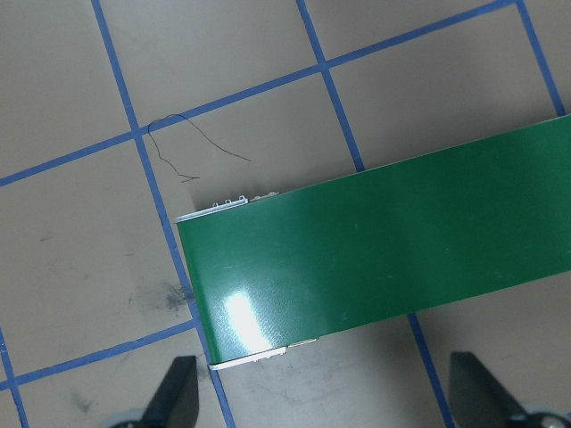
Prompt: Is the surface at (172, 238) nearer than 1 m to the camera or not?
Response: Yes

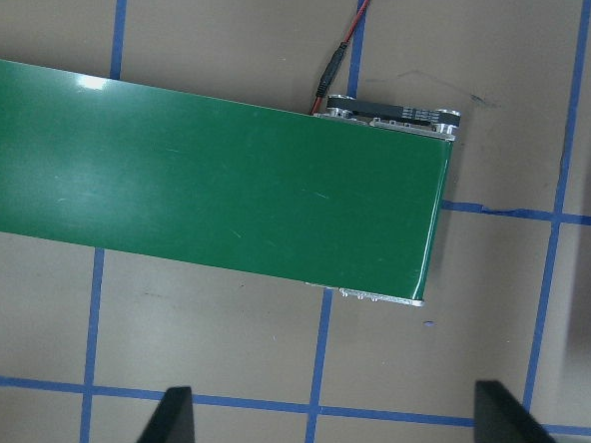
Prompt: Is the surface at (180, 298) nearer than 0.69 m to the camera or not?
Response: Yes

